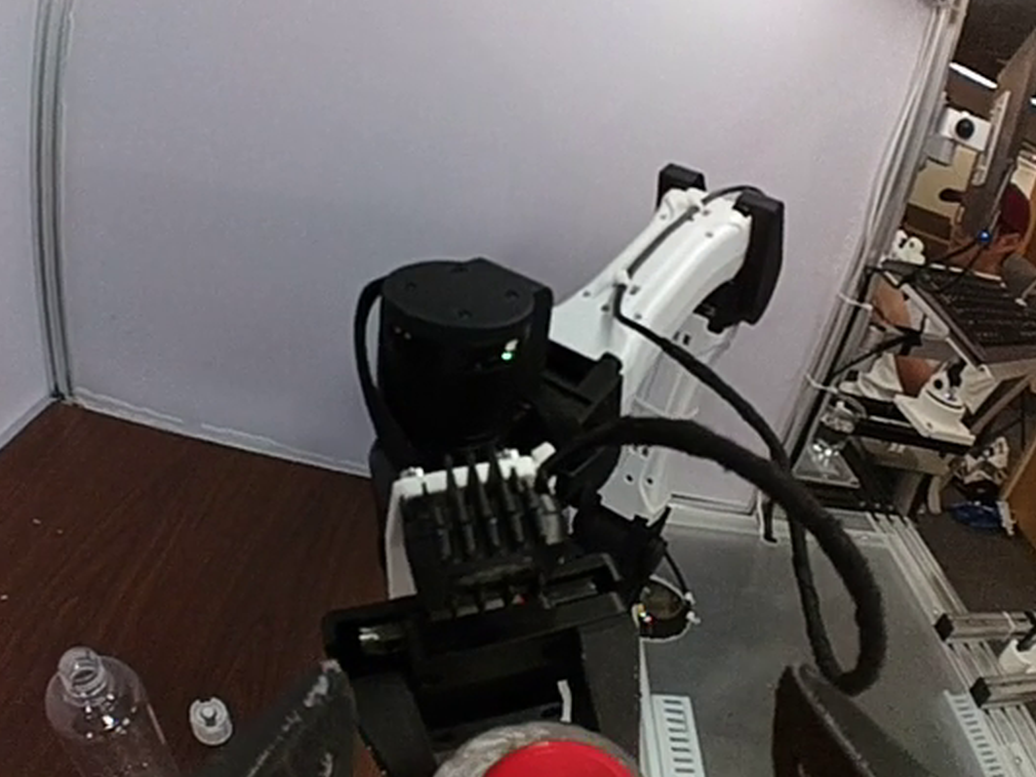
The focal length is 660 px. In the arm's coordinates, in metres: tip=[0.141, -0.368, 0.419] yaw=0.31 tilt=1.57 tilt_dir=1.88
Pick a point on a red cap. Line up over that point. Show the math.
Red cap: pixel (551, 774)
Spot straight below the gripper: (551, 738)
Gap right in the image ~ 0.000 m
Gap up in the image ~ -0.006 m
Image right, in the arm's axes = (cos(yaw), sin(yaw)) = (cos(0.31), sin(0.31)) = (0.952, 0.305)
Image up, in the arm's axes = (-sin(yaw), cos(yaw)) = (-0.305, 0.952)
Move = gap right * image right + gap up * image up = 0.000 * (0.952, 0.305) + (-0.006) * (-0.305, 0.952) = (0.002, -0.006) m
Goal = tip + move = (0.141, -0.368) + (0.002, -0.006) = (0.143, -0.374) m
Length of the move = sqrt(0.002**2 + (-0.006)**2) = 0.006 m
Already lined up (within 0.02 m)? 0.006 < 0.02, so yes
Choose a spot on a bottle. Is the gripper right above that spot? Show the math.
Bottle: pixel (100, 713)
Spot straight below the gripper: (551, 738)
Gap right in the image ~ -0.219 m
Gap up in the image ~ 0.104 m
Image right, in the arm's axes = (cos(yaw), sin(yaw)) = (cos(0.31), sin(0.31)) = (0.952, 0.305)
Image up, in the arm's axes = (-sin(yaw), cos(yaw)) = (-0.305, 0.952)
Move = gap right * image right + gap up * image up = -0.219 * (0.952, 0.305) + 0.104 * (-0.305, 0.952) = (-0.240, 0.032) m
Goal = tip + move = (0.141, -0.368) + (-0.240, 0.032) = (-0.099, -0.336) m
Length of the move = sqrt((-0.240)**2 + 0.032**2) = 0.242 m
Lined up (within 0.02 m)? 0.242 >= 0.02, so no
